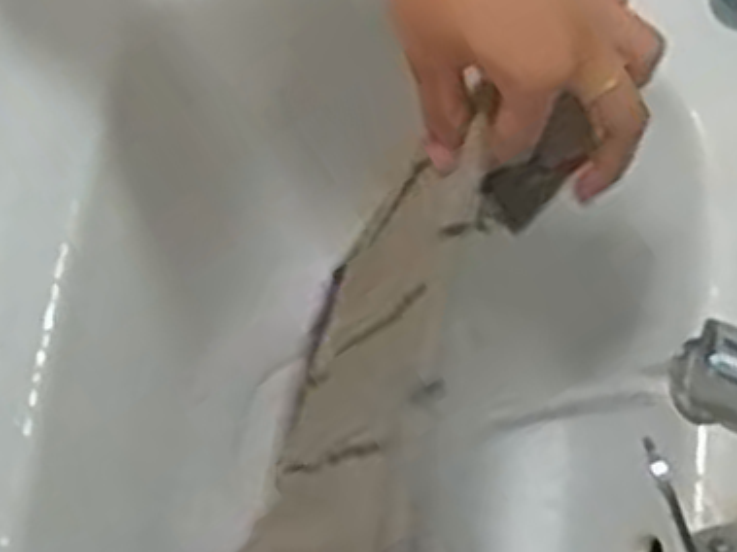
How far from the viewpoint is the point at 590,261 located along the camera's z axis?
2.205 feet

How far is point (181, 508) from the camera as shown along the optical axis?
67.3 centimetres

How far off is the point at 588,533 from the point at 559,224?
0.480 ft

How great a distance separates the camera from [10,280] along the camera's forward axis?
0.601 metres

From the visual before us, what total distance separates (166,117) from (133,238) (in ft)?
0.204

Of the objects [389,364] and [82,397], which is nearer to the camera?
[389,364]

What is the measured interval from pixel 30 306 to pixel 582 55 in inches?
10.20

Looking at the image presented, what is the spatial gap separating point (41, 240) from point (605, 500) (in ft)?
0.943

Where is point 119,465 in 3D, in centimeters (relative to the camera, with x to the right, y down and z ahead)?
(-12.1, 9.2, 67.1)

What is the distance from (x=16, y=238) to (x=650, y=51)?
278 millimetres

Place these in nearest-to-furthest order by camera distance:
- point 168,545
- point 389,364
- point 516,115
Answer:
point 516,115 < point 389,364 < point 168,545

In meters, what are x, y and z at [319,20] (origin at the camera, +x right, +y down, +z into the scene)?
(-0.024, -0.124, 0.677)

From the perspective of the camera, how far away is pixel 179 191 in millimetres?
691

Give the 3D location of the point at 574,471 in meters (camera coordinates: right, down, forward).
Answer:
(0.098, 0.094, 0.690)

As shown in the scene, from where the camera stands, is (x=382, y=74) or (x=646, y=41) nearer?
(x=646, y=41)

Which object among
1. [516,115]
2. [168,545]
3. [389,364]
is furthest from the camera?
[168,545]

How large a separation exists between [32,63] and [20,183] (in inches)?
2.25

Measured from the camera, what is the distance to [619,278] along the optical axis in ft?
2.184

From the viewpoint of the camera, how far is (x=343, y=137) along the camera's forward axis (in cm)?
68.9

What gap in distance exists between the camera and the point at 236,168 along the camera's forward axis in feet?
2.271

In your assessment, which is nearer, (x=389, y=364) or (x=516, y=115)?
(x=516, y=115)

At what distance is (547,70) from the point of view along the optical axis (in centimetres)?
50.6

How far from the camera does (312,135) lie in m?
0.690
